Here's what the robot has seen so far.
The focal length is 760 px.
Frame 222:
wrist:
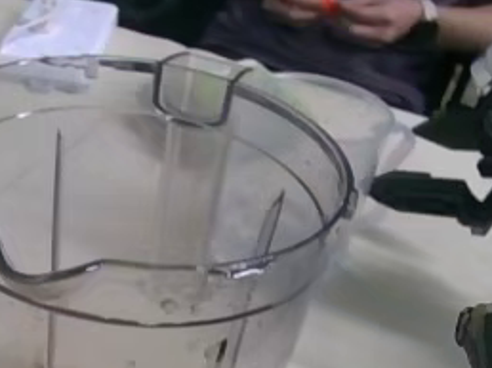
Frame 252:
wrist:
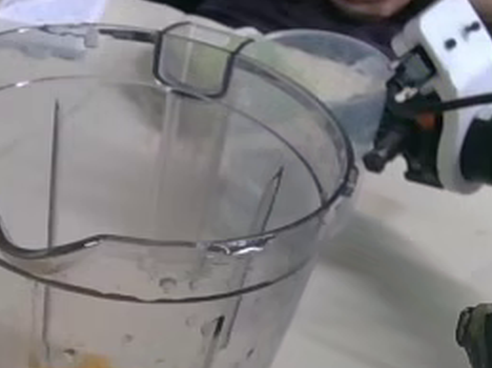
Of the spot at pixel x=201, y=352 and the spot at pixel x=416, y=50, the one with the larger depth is the spot at pixel x=416, y=50.
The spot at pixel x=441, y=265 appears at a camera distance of 51.8 cm.
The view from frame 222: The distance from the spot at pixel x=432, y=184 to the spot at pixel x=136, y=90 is 26.0 cm.
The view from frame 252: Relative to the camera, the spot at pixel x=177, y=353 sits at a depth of 19.8 cm.
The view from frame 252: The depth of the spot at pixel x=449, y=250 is 53.7 cm.
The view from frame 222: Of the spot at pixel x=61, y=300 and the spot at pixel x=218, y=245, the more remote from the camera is the spot at pixel x=218, y=245.
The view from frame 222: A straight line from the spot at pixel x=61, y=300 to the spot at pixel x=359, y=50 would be 106.0 cm long.
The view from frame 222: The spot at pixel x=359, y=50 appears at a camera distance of 118.3 cm.
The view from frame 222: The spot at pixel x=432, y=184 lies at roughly 48.4 cm from the camera.
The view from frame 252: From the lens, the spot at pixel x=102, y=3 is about 74.0 cm away.
